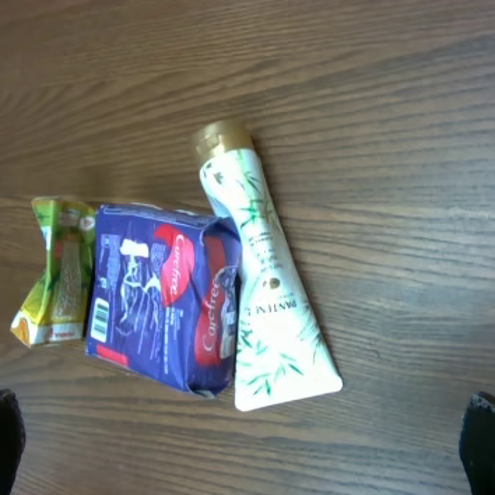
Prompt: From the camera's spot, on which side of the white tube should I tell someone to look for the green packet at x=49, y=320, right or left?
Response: Left

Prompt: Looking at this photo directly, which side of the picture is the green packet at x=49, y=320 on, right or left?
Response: Left

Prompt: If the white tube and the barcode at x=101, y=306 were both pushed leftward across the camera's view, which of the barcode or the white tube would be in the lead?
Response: The barcode

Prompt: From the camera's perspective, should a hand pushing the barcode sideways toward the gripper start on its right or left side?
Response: Left

